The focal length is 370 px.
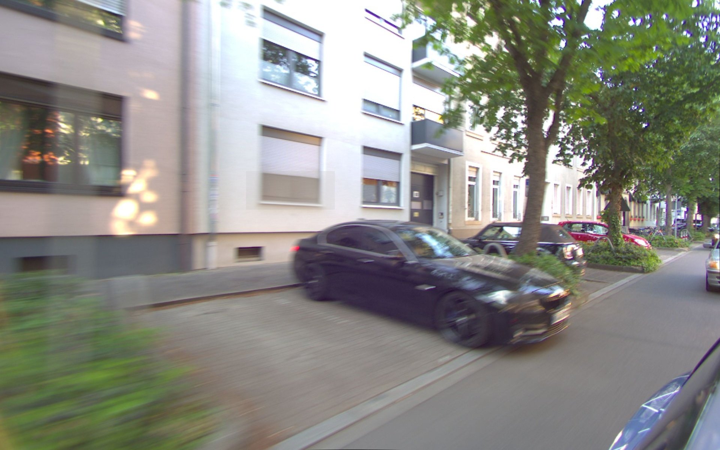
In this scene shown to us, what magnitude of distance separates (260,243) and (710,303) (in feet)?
31.0

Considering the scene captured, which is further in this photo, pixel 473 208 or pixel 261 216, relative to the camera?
pixel 473 208

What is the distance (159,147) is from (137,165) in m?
0.60

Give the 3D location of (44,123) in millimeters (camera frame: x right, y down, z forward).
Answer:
(-8271, -2481, 9905)

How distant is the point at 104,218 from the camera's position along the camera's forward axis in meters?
7.29

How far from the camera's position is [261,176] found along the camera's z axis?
988cm

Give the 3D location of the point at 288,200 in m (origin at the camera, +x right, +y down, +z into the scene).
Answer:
(-1.81, -0.53, 10.13)

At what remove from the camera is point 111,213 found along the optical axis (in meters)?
7.37

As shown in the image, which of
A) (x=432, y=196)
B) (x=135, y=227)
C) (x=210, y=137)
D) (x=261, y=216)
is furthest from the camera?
(x=432, y=196)

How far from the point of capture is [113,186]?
7.53m

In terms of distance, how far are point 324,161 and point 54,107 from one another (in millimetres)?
6257

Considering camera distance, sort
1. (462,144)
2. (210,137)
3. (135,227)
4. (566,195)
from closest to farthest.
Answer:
(135,227) < (210,137) < (462,144) < (566,195)

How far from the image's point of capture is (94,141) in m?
7.68

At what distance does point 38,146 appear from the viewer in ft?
35.9

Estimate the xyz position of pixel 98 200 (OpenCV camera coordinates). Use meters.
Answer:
(-4.98, -0.38, 7.22)

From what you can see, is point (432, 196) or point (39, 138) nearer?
point (39, 138)

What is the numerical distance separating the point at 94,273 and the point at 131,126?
113 inches

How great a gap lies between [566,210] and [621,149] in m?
15.6

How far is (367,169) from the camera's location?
490 inches

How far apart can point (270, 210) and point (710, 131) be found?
22.1 meters

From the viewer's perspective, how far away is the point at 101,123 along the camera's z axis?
7.74 m

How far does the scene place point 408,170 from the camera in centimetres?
1378

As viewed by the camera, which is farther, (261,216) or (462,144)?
(462,144)
